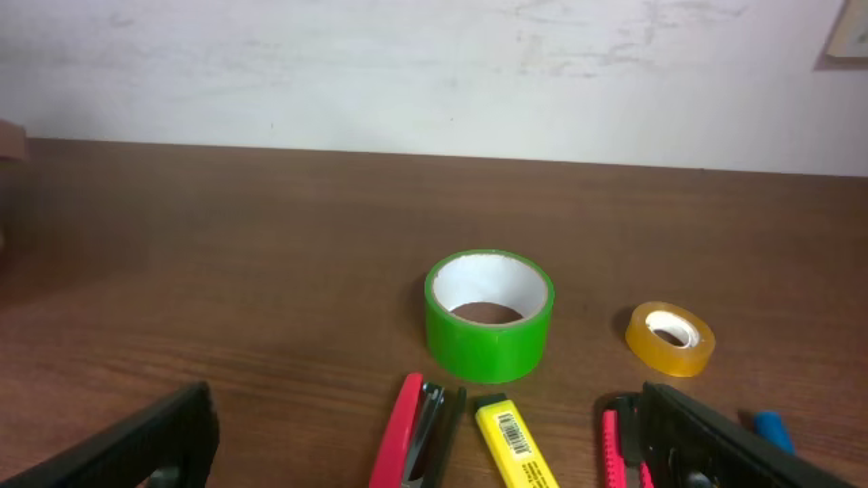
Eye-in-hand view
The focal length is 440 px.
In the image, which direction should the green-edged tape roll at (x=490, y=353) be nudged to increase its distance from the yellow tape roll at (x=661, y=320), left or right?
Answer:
left
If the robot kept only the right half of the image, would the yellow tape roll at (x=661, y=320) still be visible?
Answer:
yes
